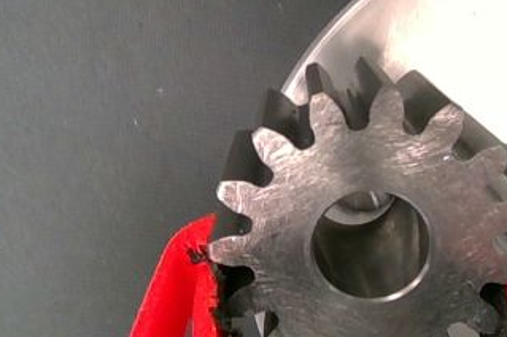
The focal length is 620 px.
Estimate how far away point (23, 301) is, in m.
0.133
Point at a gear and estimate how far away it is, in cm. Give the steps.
Position in the image: (366, 275)
Endpoints: (248, 133), (483, 331)
Size in the image = sqrt((483 - 248)^2 + (331 - 133)^2) = 307 px
Physical size: about 4.1 cm
Distance = focal length * physical size / size in the image = 620 * 4.1 / 307 = 8.3 cm
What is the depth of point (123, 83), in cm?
12.7
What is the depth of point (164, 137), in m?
0.129
